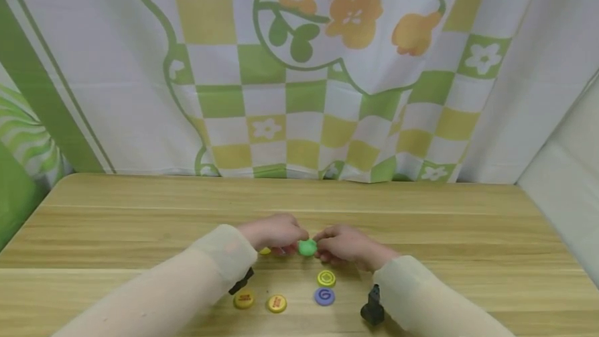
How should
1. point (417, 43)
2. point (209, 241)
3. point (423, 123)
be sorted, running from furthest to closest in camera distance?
point (423, 123) > point (417, 43) > point (209, 241)

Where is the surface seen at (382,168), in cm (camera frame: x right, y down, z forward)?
(18.3, 0.0, 70.4)

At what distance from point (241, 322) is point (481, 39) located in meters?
0.60

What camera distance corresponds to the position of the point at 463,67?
53.3 cm

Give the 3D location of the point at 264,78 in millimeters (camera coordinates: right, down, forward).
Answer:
(-56, -165, 549)

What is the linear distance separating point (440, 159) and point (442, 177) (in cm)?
6.4

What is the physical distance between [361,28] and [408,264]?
0.39 meters

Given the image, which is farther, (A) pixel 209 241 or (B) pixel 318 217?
(B) pixel 318 217

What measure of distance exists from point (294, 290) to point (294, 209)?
0.18 m

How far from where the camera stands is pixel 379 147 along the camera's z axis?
2.034 ft

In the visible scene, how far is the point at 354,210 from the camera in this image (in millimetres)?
649

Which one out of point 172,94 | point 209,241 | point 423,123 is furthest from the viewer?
point 423,123

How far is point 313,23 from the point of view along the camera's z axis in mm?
485

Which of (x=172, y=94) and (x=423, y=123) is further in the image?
(x=423, y=123)

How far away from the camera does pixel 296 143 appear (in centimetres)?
66.9

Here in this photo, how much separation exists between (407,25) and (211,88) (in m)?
0.32

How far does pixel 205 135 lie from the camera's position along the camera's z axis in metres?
0.63

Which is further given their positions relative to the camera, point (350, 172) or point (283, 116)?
point (350, 172)

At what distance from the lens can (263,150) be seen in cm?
67.6

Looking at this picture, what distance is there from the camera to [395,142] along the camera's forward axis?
68.3cm

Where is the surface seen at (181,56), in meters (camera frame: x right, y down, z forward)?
(-0.176, -0.186, 0.509)

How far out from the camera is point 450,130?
619 millimetres

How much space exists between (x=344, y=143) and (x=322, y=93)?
0.12 metres
